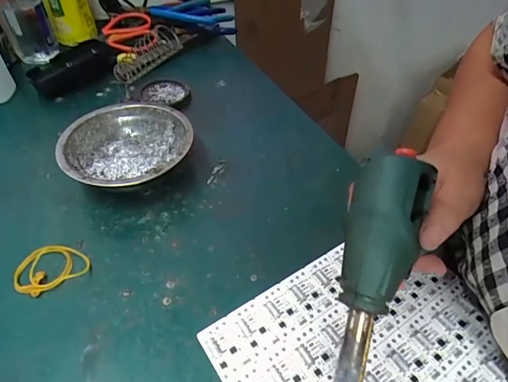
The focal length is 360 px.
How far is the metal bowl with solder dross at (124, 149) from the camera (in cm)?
36.9
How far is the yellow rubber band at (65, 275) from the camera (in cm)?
30.0
